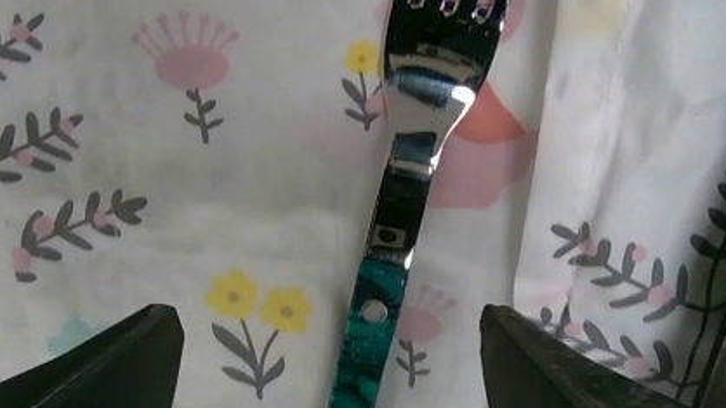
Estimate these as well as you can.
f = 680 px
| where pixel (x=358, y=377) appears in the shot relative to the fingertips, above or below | below |
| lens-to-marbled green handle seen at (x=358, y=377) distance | 17 centimeters |
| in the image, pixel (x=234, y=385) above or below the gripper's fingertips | below |
